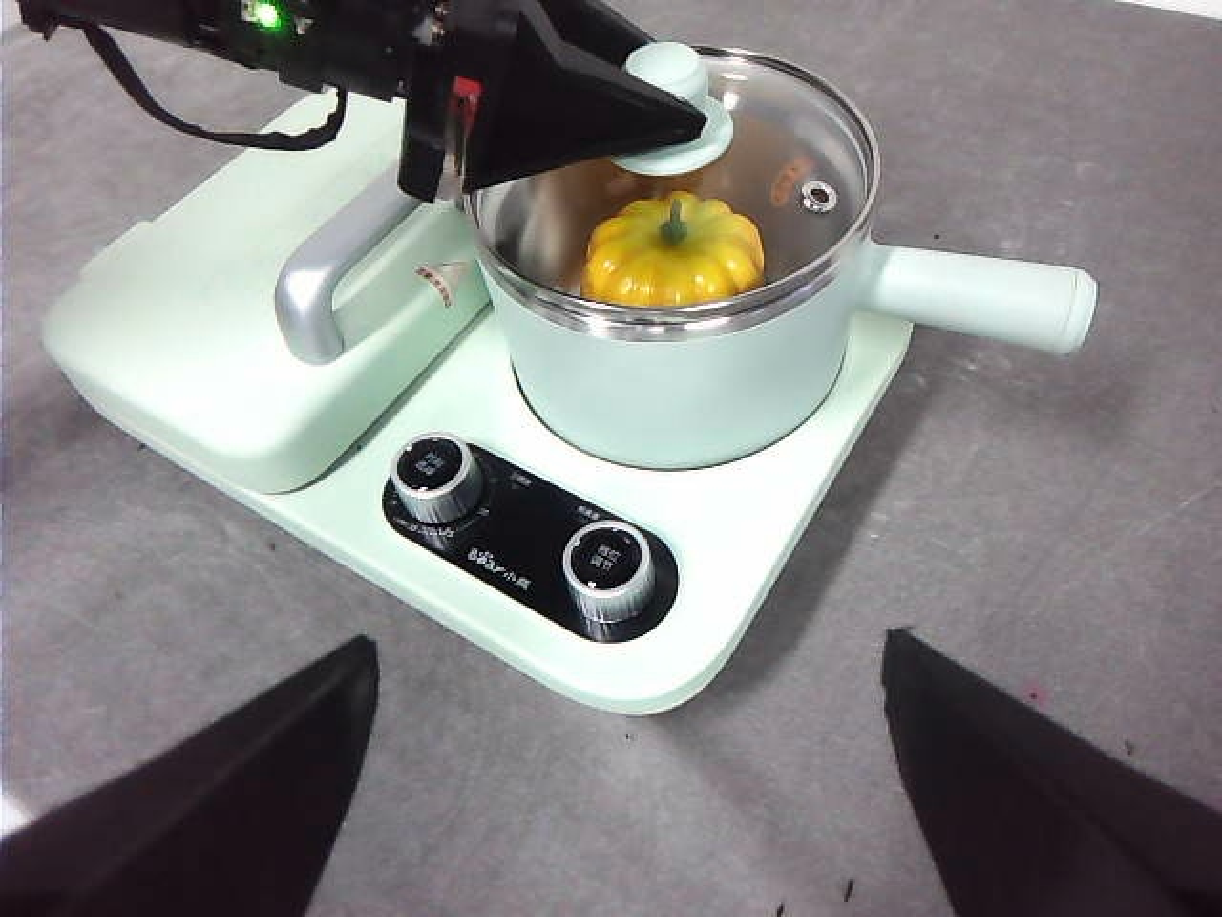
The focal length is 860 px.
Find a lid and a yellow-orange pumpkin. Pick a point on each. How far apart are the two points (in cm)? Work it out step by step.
Lid: pixel (783, 144), depth ≈ 34.5 cm
Yellow-orange pumpkin: pixel (673, 255), depth ≈ 35.7 cm
Gap across the image ≈ 6.0 cm
Depth gap = 35.7 - 34.5 = 1.2 cm
Straight-line distance = √(gap across the image² + depth gap²) = √(6.0² + 1.2²) = 6.1 cm
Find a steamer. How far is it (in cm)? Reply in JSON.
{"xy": [688, 392], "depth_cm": 31.8}
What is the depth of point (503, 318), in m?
0.339
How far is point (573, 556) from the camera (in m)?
0.317
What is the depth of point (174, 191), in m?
0.596
